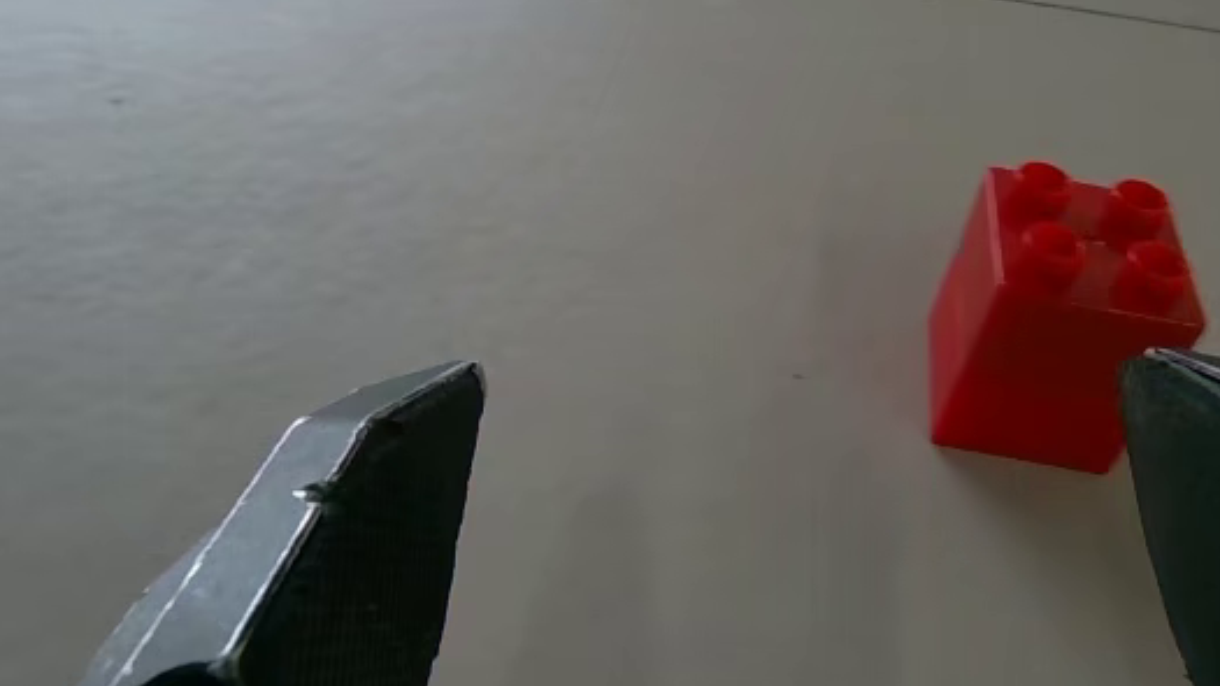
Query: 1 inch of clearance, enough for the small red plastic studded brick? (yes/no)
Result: No
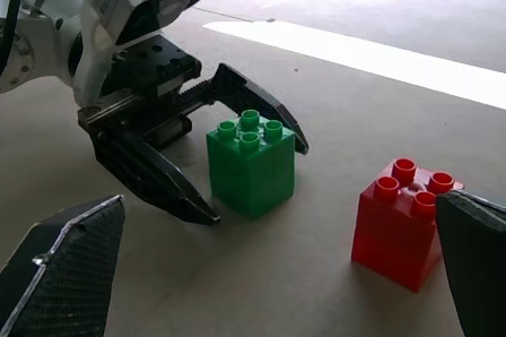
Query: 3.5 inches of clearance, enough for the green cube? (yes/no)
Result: Yes
